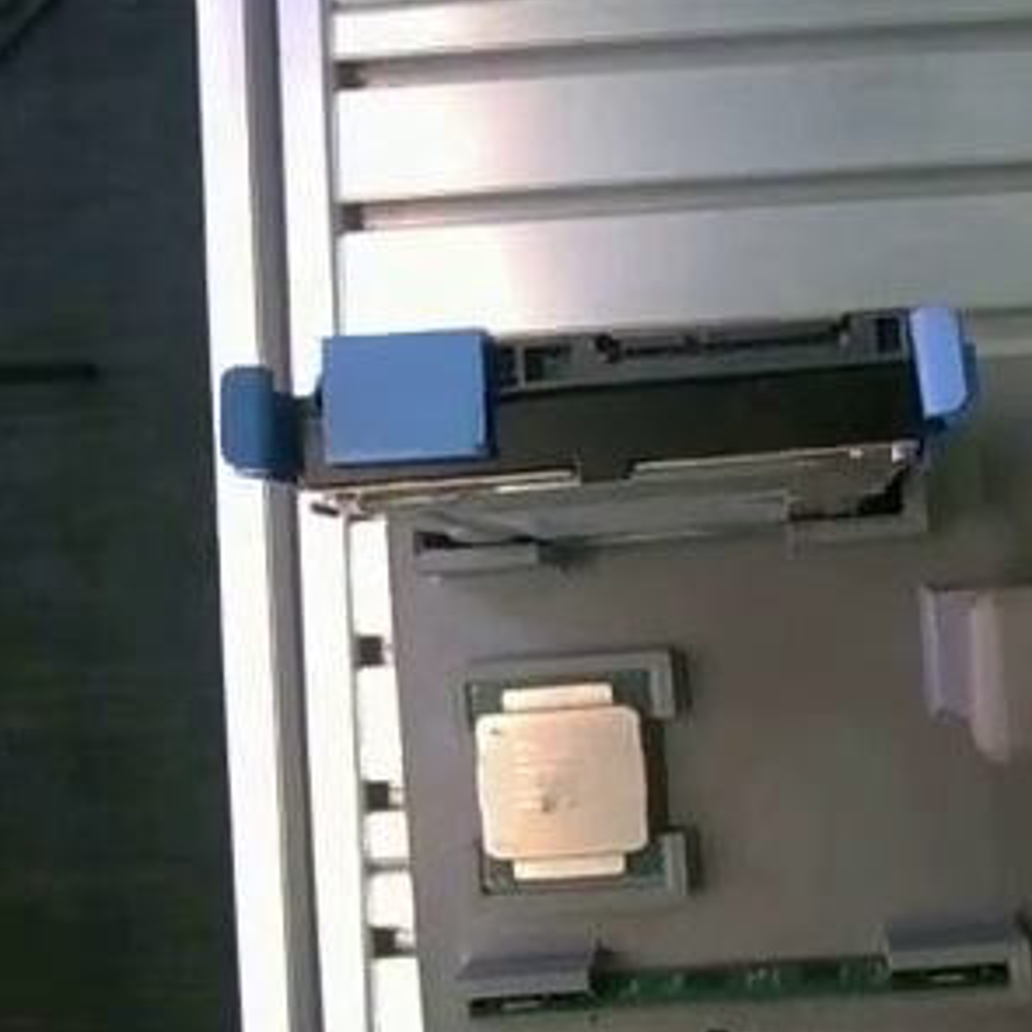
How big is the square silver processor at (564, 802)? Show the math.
Actual size ≈ 4.9 cm
Edges: (555, 689), (571, 877)
Size in pixels = √((571 - 555)² + (877 - 689)²) = 189 px
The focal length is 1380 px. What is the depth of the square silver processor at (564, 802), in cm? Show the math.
Distance = focal length · actual size / size in pixels = 1380 · 4.9 / 189 = 35.8 cm
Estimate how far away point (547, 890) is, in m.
0.357
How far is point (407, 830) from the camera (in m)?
0.372
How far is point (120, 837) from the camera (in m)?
1.242
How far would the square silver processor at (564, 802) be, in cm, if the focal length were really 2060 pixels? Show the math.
Distance = focal length · actual size / size in pixels = 2060 · 4.9 / 189 = 53.4 cm
